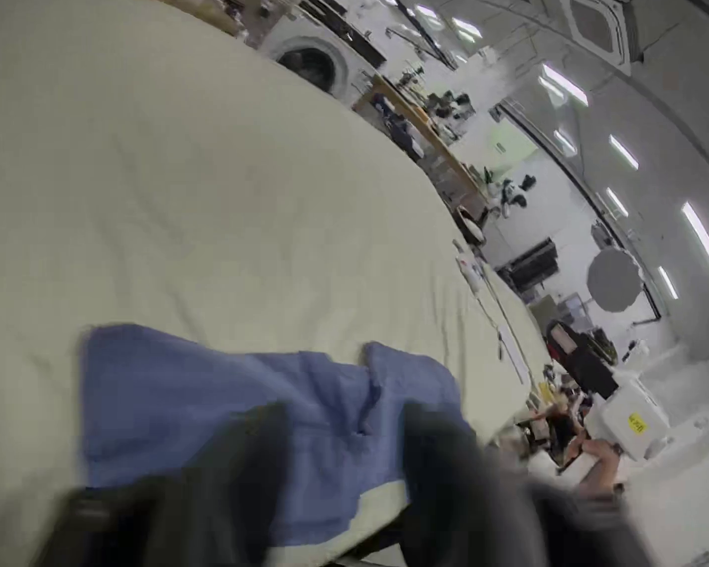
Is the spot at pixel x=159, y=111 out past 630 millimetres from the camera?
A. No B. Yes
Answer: A. No
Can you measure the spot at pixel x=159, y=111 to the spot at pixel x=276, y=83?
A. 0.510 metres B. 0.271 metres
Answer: A. 0.510 metres
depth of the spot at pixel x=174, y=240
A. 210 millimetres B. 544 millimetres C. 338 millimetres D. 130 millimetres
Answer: A. 210 millimetres
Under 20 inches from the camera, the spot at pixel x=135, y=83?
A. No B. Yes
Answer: B. Yes
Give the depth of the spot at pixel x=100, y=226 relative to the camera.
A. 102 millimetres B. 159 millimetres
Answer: B. 159 millimetres
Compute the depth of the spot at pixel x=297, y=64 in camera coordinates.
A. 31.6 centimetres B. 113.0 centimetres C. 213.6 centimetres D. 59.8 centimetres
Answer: B. 113.0 centimetres
